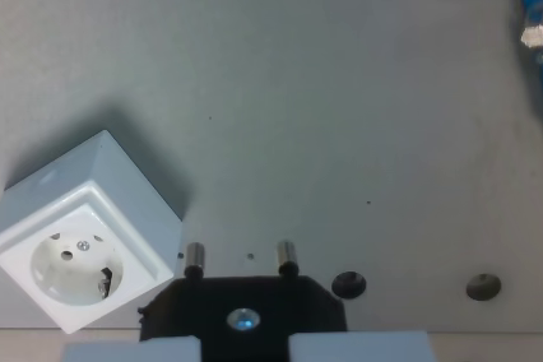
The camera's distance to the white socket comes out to 0.330m.
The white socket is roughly 0.074m across.
